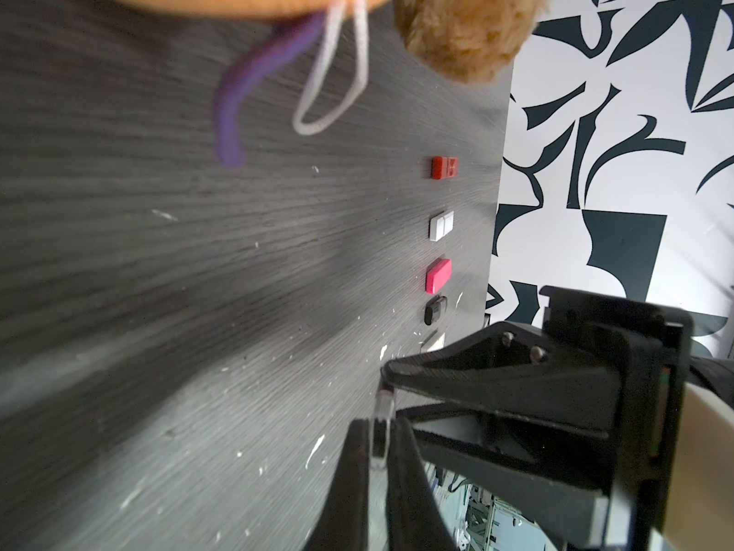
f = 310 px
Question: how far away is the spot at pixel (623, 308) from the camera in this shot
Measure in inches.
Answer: 4.6

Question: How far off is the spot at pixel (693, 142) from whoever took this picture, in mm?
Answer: 519

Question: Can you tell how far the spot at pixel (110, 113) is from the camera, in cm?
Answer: 6.5

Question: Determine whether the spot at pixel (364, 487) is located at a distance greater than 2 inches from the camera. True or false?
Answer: True.

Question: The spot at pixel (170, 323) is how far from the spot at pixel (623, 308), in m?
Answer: 0.155

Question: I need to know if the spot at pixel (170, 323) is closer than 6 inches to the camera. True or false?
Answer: True.

